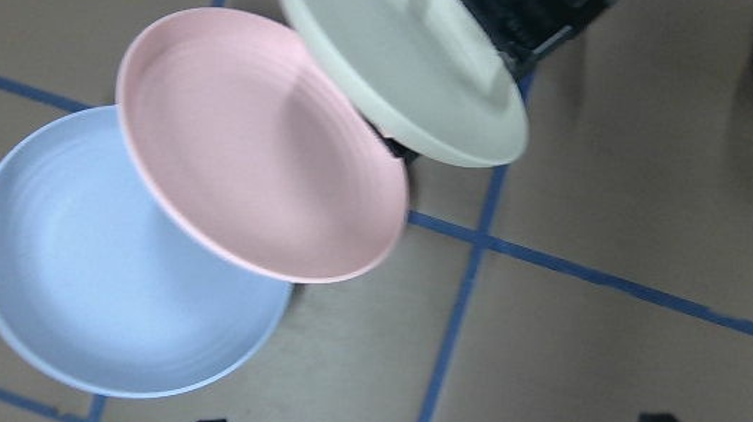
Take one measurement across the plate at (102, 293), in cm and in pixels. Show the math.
Real span ≈ 19.9 cm
Edge pixels: (0, 164), (214, 379)
Span in pixels = √((214 - 0)² + (379 - 164)²) = 303 px
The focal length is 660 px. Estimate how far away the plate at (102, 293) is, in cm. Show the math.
Distance from the camera = focal length × real span / span in pixels = 660 × 19.9 / 303 = 43.3 cm
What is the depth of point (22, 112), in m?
0.52
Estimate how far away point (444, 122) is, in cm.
40.0
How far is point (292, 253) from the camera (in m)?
0.40
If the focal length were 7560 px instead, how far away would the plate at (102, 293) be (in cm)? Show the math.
Distance from the camera = focal length × real span / span in pixels = 7560 × 19.9 / 303 = 496.5 cm
